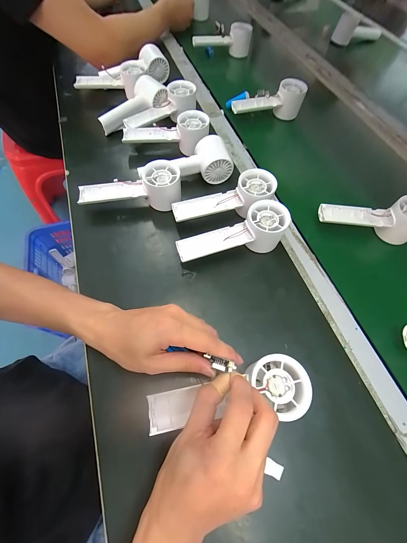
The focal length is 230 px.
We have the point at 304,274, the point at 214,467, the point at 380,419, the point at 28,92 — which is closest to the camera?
the point at 214,467

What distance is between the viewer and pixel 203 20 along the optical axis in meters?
0.758

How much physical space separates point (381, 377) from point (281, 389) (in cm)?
14.8

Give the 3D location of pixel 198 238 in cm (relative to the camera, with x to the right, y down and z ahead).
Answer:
(-0.7, -4.8, 32.8)

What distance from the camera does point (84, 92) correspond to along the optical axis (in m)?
0.514

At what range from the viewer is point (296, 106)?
1.648 ft

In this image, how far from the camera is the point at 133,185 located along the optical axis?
36.1cm

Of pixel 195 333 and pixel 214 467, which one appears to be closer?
pixel 214 467

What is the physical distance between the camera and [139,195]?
0.359 meters

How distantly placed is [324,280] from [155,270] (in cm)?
24.4

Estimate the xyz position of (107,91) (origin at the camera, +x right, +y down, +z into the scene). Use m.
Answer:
(-0.222, -0.415, 0.530)

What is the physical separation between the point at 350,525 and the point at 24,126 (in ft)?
3.351

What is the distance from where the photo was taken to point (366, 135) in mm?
500

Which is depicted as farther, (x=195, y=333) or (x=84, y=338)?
(x=84, y=338)

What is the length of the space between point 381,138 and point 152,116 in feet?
1.584

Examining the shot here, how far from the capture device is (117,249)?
344mm

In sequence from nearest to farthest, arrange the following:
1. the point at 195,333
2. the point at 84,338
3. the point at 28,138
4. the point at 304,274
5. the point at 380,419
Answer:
the point at 195,333 → the point at 84,338 → the point at 380,419 → the point at 304,274 → the point at 28,138

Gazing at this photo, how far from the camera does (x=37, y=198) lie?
980 mm

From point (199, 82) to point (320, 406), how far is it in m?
0.697

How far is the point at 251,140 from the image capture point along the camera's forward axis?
0.545 meters

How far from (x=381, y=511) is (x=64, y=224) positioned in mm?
1118

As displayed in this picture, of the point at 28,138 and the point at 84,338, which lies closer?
the point at 84,338

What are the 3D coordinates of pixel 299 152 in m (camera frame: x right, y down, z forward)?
(0.232, -0.287, 0.553)
